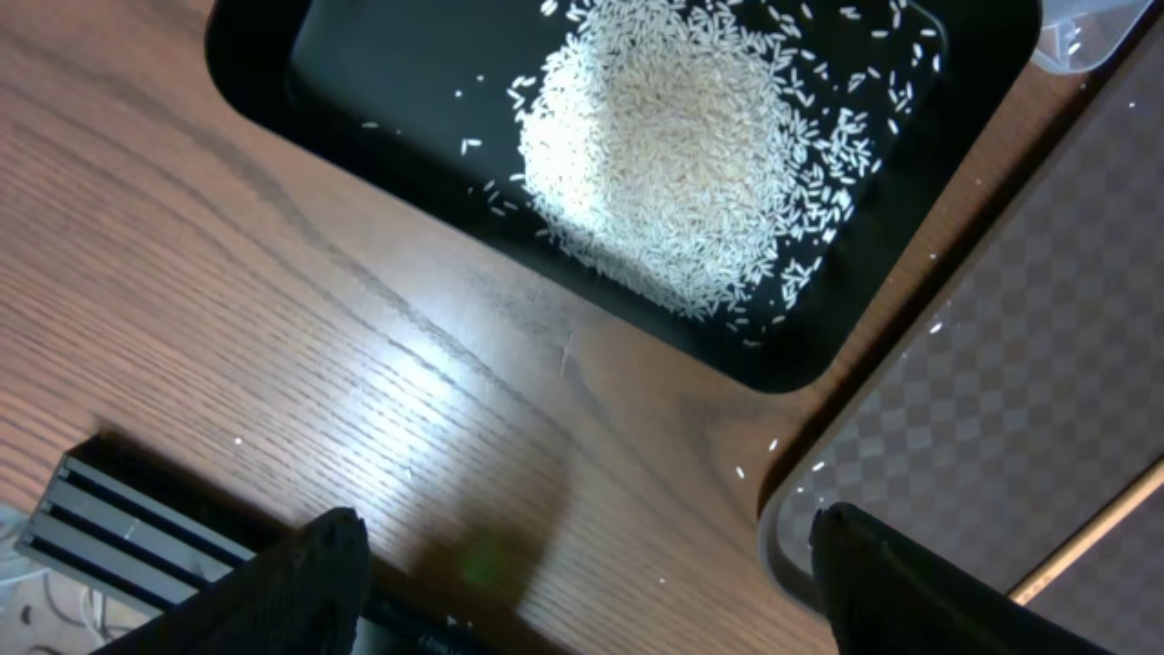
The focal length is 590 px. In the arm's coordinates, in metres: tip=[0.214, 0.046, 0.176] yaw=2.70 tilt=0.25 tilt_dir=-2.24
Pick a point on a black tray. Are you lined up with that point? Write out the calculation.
Black tray: at (330, 66)
Going straight down, the gripper lands at: (561, 314)
Gap right in the image: about -0.100 m
Gap up in the image: about 0.108 m
Image right, in the arm's axes = (cos(yaw), sin(yaw)) = (cos(2.70), sin(2.70)) = (-0.904, 0.427)
Image up, in the arm's axes = (-sin(yaw), cos(yaw)) = (-0.427, -0.904)
Move = gap right * image right + gap up * image up = -0.100 * (-0.904, 0.427) + 0.108 * (-0.427, -0.904) = (0.044, -0.140) m
Target = tip + move = (0.214, 0.046) + (0.044, -0.140) = (0.258, -0.094) m
Distance to move = sqrt(0.044^2 + (-0.140)^2) = 0.147 m
Lined up (within 0.02 m)? 0.147 >= 0.02, so no
